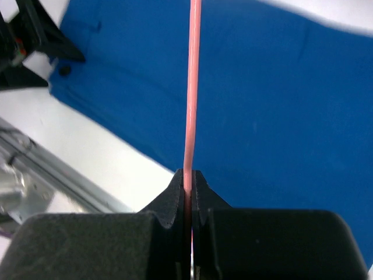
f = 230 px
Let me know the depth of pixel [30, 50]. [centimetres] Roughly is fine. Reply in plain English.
It's roughly 28 cm from the lens.

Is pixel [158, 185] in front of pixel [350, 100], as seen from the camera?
No

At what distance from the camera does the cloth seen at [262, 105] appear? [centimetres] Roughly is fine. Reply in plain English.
Looks like 29 cm.

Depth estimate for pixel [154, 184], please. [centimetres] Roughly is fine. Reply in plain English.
I'd estimate 32 cm.

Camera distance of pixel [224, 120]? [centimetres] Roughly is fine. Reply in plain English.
Looks like 30 cm.

